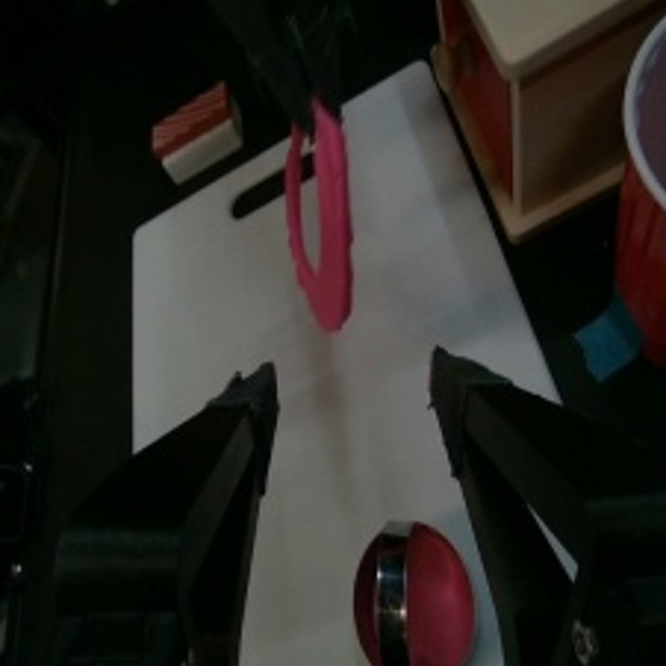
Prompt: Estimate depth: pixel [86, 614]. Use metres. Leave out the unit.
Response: 0.070

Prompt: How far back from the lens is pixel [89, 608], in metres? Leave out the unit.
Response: 0.070

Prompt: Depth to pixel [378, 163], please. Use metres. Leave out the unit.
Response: 0.345

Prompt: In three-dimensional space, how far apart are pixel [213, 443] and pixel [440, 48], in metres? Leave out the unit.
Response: 0.248

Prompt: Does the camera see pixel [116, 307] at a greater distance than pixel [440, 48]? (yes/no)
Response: Yes.

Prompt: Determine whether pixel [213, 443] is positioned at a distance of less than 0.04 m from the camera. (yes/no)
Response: No.

